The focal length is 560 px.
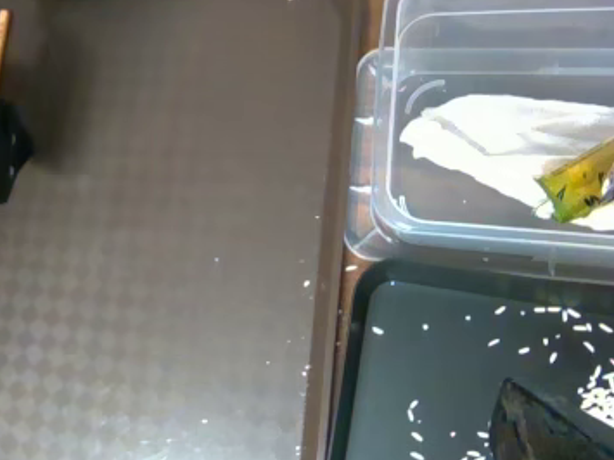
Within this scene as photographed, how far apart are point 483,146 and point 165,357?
9.22 inches

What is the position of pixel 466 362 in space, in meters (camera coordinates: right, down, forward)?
(0.090, 0.077, 0.349)

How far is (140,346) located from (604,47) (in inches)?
12.96

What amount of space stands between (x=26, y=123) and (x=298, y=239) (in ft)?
0.738

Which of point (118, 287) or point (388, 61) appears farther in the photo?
point (118, 287)

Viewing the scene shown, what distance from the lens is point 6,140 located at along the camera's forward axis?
0.311 meters

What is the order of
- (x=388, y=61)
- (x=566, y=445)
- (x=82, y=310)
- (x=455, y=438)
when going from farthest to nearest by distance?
(x=82, y=310) → (x=455, y=438) → (x=388, y=61) → (x=566, y=445)

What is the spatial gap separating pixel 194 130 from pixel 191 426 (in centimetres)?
19.8

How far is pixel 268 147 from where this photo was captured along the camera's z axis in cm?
38.0

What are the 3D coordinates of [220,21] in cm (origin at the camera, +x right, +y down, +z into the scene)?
(-6.3, -15.1, 39.9)

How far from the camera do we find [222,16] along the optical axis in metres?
0.399

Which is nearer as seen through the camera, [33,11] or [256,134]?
[256,134]

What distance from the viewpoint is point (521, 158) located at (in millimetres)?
344

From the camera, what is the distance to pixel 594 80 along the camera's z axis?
1.196 feet

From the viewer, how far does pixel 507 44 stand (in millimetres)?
346

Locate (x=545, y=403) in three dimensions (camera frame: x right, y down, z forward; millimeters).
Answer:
(34, 25, 89)

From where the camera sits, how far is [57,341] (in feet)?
1.200

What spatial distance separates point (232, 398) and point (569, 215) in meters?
0.217

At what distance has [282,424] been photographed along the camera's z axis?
13.67 inches

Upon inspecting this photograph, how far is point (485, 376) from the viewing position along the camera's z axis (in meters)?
0.347

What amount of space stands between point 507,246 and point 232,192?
0.170 meters

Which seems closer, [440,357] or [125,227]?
[440,357]

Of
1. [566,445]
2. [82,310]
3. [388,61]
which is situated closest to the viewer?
[566,445]
